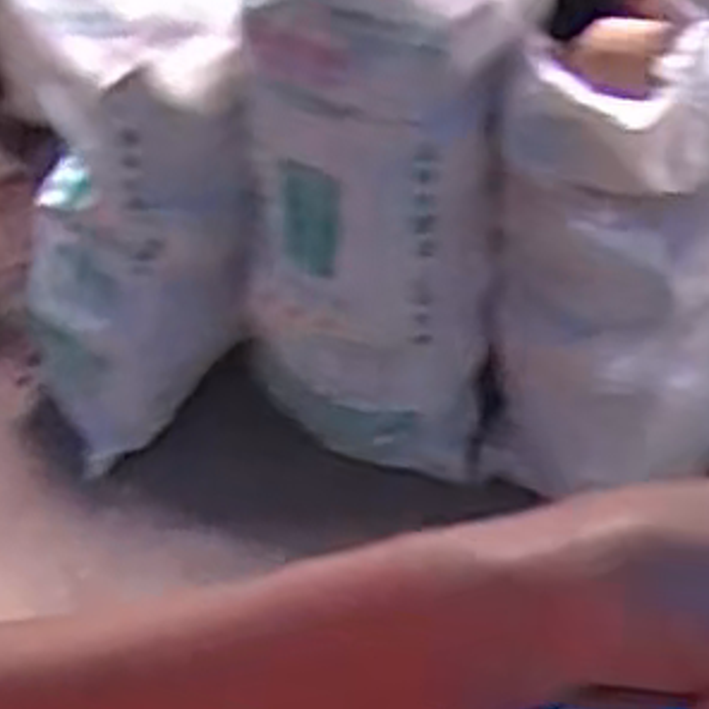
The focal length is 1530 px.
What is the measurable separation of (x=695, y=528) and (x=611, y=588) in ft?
0.064

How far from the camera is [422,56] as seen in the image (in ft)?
5.437

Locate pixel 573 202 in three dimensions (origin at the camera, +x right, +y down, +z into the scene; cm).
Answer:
(24.3, -16.9, 168.4)

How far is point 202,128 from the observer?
1.811 m

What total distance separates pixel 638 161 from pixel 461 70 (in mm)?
218

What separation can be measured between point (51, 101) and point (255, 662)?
1.650 metres

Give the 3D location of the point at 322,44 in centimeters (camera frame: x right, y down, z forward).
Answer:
(-3.6, -35.1, 173.7)

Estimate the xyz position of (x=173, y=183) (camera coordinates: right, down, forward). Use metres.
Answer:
(-0.217, -0.206, 1.861)

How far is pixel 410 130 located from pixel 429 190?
0.072 meters

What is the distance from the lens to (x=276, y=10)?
1753mm

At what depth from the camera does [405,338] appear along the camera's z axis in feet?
6.116

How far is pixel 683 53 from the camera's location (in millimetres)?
1598

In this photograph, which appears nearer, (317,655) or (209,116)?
(317,655)

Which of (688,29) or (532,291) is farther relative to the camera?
(532,291)

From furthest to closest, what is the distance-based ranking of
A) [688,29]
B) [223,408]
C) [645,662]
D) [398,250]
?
[223,408], [398,250], [688,29], [645,662]

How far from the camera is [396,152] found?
1.714 meters

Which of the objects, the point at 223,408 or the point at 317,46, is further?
the point at 223,408

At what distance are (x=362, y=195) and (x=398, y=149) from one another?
74 mm

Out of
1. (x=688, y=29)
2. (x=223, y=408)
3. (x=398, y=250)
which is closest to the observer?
(x=688, y=29)

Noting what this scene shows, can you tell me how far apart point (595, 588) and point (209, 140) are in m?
1.571

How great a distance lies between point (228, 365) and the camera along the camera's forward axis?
1.983 metres

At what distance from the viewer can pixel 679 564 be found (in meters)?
0.279

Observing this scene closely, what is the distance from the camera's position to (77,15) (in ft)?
5.841
